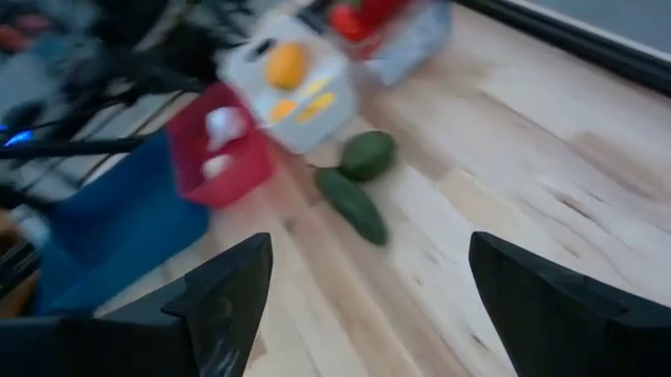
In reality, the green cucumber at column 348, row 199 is 3.7 cm wide.
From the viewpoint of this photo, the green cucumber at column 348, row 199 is 39.6 cm away.
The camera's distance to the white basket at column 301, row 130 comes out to 45.5 cm.
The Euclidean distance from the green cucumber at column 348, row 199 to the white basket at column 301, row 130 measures 12.4 cm.
